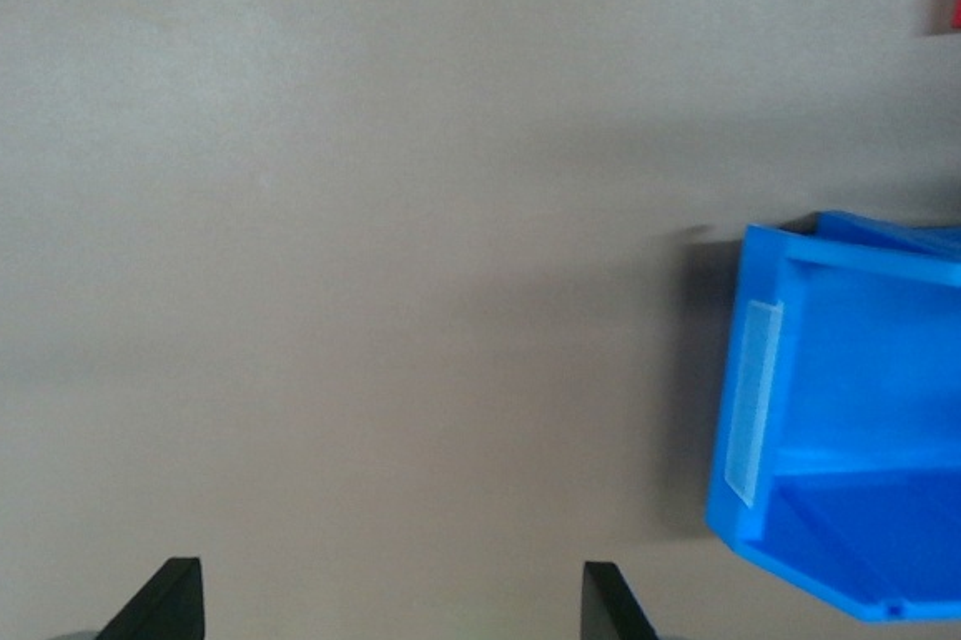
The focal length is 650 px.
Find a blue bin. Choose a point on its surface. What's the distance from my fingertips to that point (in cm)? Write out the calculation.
Where the fingertips would meet: at (393, 603), depth ≈ 16.4 cm
Blue bin: at (837, 456), depth ≈ 51.6 cm
Forward = object depth - fingertip depth = 51.6 - 16.4 = 35.2 cm
Right of the fingertips ≈ 33.6 cm
Down from the fingertips ≈ 1.6 cm
Straight-line distance = √(forward² + right² + down²) = √(35.2² + 33.6² + 1.6²) = 48.7 cm
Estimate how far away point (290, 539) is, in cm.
54.6
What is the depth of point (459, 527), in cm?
54.2
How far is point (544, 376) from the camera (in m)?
0.488
